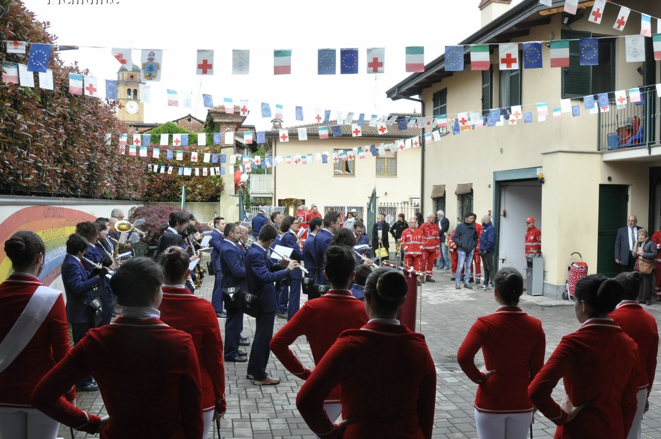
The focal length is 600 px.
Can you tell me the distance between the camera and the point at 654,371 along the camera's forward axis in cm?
389

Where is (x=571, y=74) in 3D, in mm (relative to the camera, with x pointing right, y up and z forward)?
(5595, 3370, 13798)

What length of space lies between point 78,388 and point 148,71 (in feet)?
14.0

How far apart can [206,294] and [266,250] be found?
8.11m

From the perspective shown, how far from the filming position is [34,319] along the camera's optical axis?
3.47m

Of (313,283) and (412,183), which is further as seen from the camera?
(412,183)

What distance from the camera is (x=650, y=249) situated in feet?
39.9

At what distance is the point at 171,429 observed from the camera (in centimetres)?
255

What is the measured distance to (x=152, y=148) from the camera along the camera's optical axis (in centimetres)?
2589

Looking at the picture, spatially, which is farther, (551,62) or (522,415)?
(551,62)

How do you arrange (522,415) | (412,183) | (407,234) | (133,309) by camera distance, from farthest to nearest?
(412,183) → (407,234) → (522,415) → (133,309)

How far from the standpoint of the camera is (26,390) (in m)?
3.45

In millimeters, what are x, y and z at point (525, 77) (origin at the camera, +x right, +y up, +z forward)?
(5004, 3653, 15299)

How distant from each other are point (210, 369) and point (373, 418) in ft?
4.95

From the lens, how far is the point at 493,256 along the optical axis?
16.6m

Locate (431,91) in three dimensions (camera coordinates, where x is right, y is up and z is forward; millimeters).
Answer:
(3782, 4783, 22434)

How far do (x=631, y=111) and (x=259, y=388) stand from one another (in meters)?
10.9

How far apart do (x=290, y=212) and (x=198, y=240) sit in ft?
84.7

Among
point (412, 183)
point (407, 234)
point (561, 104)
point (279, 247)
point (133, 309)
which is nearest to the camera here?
point (133, 309)

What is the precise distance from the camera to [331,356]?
8.28ft

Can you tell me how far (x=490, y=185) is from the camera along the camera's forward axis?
17330 mm

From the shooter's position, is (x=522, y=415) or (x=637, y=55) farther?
(x=637, y=55)

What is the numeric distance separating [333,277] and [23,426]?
1959 mm
